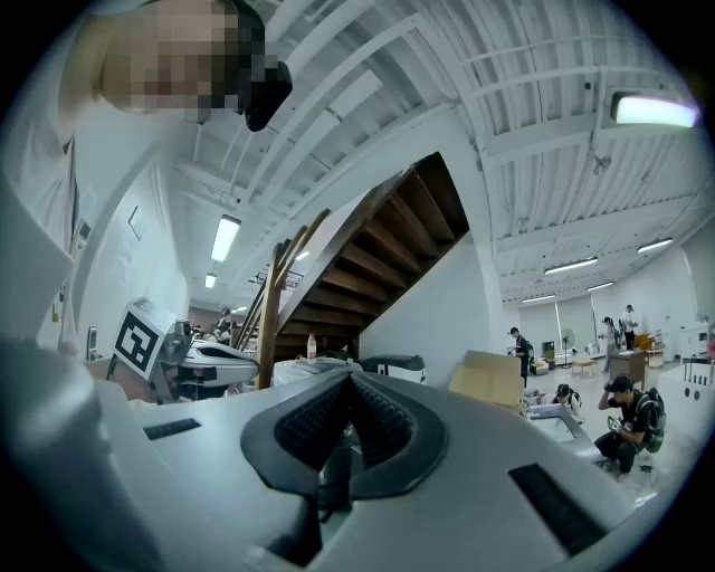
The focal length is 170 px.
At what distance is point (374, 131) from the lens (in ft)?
3.002

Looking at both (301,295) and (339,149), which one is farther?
(301,295)

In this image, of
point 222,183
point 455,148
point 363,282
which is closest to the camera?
point 455,148

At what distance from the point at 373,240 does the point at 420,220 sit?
0.572 meters

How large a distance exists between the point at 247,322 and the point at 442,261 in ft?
9.366

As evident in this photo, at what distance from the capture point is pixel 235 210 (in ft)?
4.104

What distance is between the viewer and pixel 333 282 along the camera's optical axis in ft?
4.879

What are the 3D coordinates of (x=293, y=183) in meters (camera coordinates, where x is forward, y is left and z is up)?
(1.353, 0.577, 0.933)

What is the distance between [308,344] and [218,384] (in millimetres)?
1132

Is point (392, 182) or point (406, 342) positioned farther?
point (406, 342)

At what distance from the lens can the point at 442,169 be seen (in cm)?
109.5

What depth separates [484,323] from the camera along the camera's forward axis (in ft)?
5.055

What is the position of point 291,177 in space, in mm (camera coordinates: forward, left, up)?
(1284, 577, 960)

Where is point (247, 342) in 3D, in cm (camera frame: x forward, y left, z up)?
(219.9, 162.7, -84.7)

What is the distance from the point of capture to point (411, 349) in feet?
6.411

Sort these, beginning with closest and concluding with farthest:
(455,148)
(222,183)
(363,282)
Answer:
(455,148)
(222,183)
(363,282)

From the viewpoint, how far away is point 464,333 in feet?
5.391

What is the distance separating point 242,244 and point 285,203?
122.2cm

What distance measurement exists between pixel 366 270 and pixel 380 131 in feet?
3.801

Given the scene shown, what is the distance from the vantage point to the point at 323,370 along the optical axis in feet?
3.441

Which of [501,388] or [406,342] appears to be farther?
[406,342]

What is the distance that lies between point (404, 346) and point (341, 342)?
3.198 feet

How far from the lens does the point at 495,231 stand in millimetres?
1518
